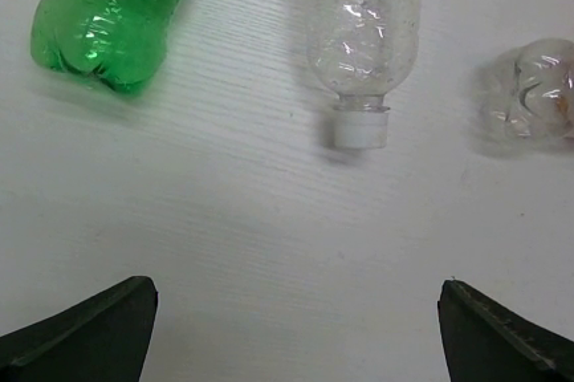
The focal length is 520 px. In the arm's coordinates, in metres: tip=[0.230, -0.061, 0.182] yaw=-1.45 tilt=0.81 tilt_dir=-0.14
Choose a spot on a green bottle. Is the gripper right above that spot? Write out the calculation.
Green bottle: at (104, 15)
Spot straight below the gripper: (232, 230)
Error right in the picture ≈ -0.064 m
Error up in the picture ≈ 0.107 m
Picture right, in the arm's axes = (cos(yaw), sin(yaw)) = (cos(-1.45), sin(-1.45)) = (0.121, -0.993)
Picture up, in the arm's axes = (-sin(yaw), cos(yaw)) = (0.993, 0.121)
Move = error right × picture right + error up × picture up = -0.064 × (0.121, -0.993) + 0.107 × (0.993, 0.121) = (0.099, 0.076) m
Target = tip + move = (0.230, -0.061) + (0.099, 0.076) = (0.329, 0.015) m
Length of the move = √(0.099² + 0.076²) = 0.125 m
Lined up (within 0.02 m)? 0.125 ≥ 0.02, so no
